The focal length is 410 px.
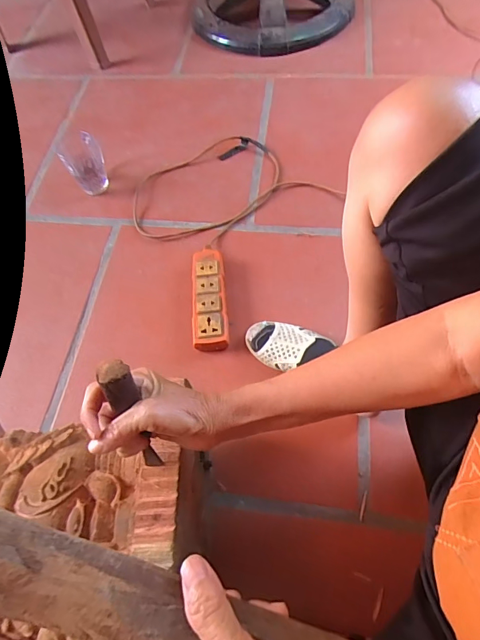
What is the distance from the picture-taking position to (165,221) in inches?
34.57

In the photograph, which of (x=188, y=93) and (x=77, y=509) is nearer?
(x=77, y=509)

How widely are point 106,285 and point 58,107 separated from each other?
639 mm

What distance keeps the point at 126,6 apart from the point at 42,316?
46.48 inches

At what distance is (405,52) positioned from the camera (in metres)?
1.120

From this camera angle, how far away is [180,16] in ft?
4.109

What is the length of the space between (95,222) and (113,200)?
66mm

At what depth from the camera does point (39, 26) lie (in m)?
1.324

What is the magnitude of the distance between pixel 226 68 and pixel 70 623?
1243 mm

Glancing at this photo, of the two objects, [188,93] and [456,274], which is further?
[188,93]

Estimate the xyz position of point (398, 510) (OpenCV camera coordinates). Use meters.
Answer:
(0.226, 0.270, 0.576)

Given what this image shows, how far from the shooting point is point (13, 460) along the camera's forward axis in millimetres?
475

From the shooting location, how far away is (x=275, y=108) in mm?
1029

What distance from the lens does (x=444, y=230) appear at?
325 millimetres

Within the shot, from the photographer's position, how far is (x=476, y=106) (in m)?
0.308

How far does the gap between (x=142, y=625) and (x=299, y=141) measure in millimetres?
965

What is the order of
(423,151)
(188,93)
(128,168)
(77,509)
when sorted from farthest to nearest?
1. (188,93)
2. (128,168)
3. (77,509)
4. (423,151)

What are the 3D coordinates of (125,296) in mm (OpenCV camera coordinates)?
(-221, -46, 782)

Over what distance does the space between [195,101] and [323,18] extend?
456 millimetres

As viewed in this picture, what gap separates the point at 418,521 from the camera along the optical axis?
565mm

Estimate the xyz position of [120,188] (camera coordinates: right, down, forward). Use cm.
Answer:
(-27.5, -30.2, 93.1)

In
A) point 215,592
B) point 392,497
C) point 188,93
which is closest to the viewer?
point 215,592

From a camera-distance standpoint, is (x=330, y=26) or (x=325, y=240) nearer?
(x=325, y=240)
